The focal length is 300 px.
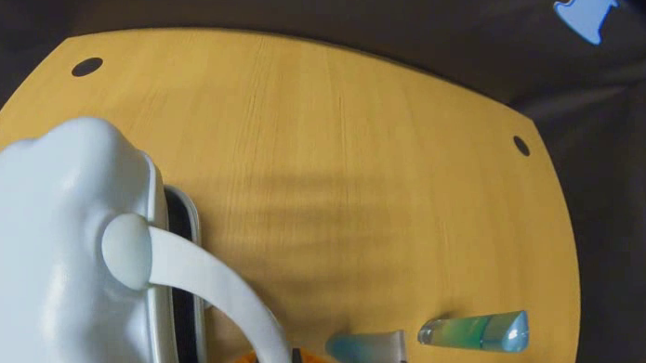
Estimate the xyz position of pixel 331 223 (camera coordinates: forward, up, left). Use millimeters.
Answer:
(319, -51, -9)

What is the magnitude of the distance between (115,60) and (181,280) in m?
0.54

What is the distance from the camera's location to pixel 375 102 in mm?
448

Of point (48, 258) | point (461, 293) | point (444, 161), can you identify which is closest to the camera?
point (48, 258)

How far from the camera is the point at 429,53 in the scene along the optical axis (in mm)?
524

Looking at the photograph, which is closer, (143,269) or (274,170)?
(143,269)

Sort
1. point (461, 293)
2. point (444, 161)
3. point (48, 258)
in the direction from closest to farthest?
point (48, 258) < point (461, 293) < point (444, 161)

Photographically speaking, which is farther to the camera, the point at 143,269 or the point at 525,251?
the point at 525,251

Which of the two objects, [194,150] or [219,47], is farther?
[219,47]

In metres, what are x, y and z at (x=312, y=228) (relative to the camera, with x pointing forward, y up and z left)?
(0.310, -0.057, 0.011)

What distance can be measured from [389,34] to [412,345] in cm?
57.0

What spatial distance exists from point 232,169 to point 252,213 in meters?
0.07

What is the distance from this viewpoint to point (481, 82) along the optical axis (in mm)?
517

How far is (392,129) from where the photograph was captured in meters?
0.42

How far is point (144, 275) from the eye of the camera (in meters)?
0.11

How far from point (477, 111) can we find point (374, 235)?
40.0 centimetres

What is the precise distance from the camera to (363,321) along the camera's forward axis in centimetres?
26.8

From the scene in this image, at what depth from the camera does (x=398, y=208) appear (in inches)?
13.83

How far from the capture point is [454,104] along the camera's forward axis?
0.51 m

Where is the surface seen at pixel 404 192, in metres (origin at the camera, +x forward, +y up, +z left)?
(0.367, -0.013, -0.103)

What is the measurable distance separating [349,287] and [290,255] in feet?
0.24

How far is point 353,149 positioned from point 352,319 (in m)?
0.23

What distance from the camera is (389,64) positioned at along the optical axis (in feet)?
1.75
